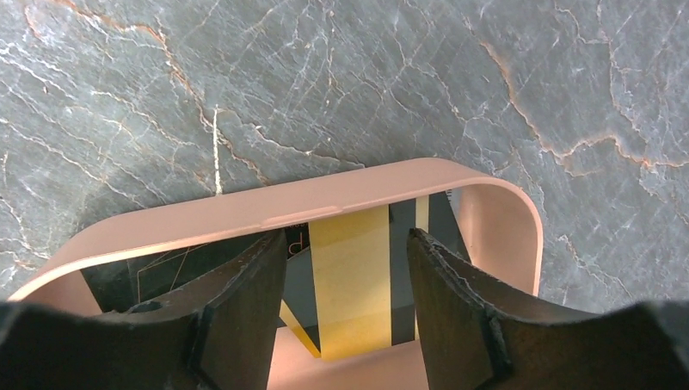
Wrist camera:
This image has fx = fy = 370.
* **additional distance the spot at pixel (593,147) beyond the spot at pixel (450,76):** 3.8 cm
* **camera range to the spot at pixel (640,219):** 23.0 cm
* **the spot at pixel (402,99) depth:** 15.8 cm
